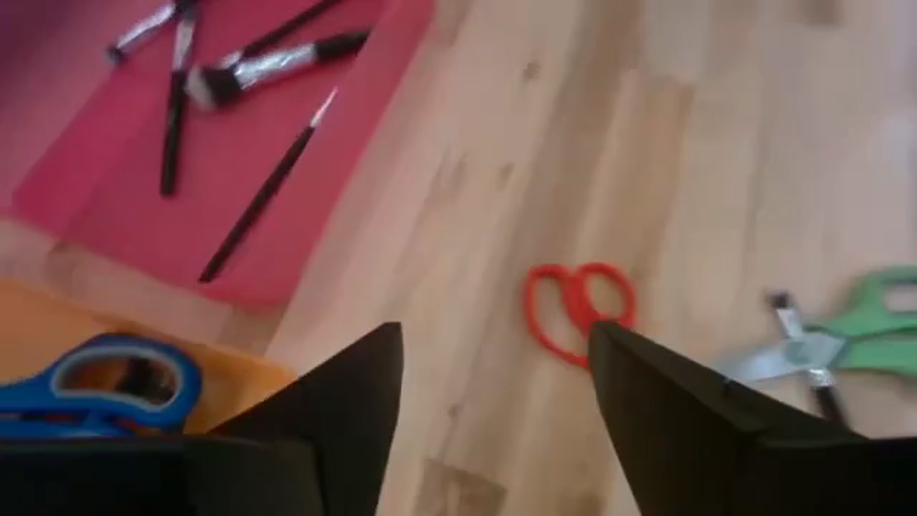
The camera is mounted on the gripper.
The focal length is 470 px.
Should a planner that only sees the left half of the picture be able to grasp the pink tray seen at <88, 194>? Return JSON.
Answer:
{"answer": "yes"}
Which image direction, left or right, takes a centred tool toward the pink tray seen at <88, 194>? Return JSON.
Answer:
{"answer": "left"}
